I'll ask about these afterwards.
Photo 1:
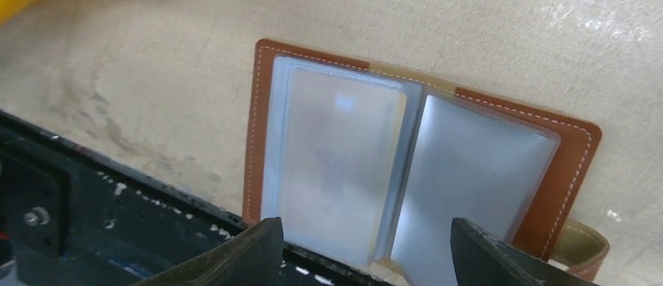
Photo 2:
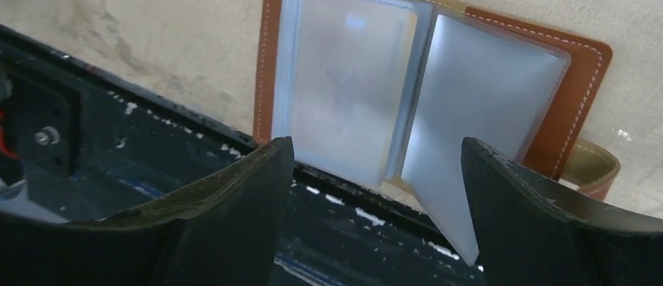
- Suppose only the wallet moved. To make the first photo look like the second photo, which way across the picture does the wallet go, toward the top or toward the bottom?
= toward the top
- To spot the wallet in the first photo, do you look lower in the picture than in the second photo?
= yes
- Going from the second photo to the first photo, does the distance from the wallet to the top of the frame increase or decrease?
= increase
